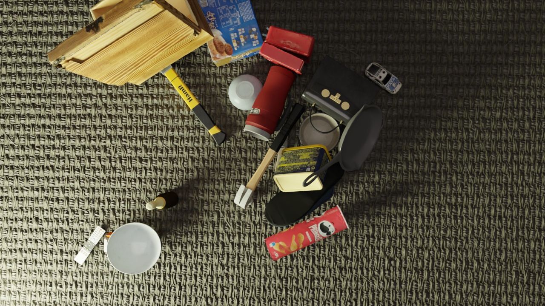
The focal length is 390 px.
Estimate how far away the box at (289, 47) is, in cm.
106.2
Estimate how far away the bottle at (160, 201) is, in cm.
106.3
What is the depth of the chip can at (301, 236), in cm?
110.3
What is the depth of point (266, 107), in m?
1.063
